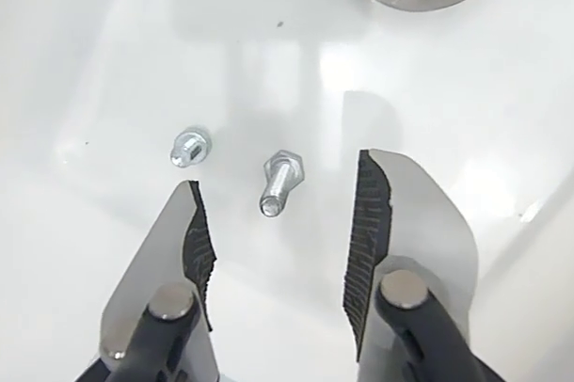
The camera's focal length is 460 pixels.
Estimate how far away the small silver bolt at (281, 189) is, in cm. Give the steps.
True size: about 2.4 cm
Edges: (278, 214), (287, 150)
Size in pixels = sqrt((287 - 278)^2 + (214 - 150)^2) = 65 px
Distance from the camera = focal length * true size / size in pixels = 460 * 2.4 / 65 = 17.0 cm
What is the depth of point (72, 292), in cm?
19.4
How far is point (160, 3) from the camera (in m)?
0.15
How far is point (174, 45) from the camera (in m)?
0.16
